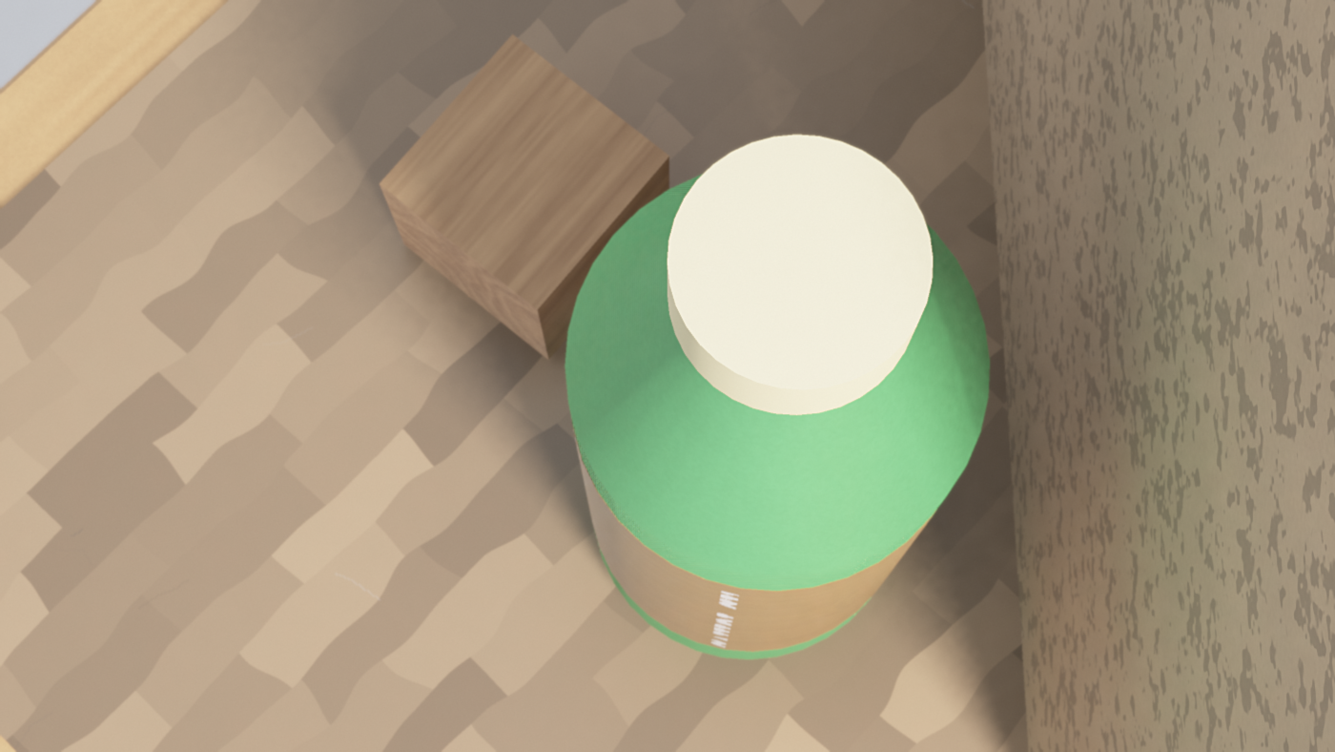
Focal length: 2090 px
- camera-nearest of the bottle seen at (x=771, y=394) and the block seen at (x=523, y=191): The bottle.
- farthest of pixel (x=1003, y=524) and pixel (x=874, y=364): Pixel (x=1003, y=524).
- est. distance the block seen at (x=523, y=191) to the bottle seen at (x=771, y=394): 14.1 cm.
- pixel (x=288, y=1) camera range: 41.6 cm.
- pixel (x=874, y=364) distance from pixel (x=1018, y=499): 16.0 cm.
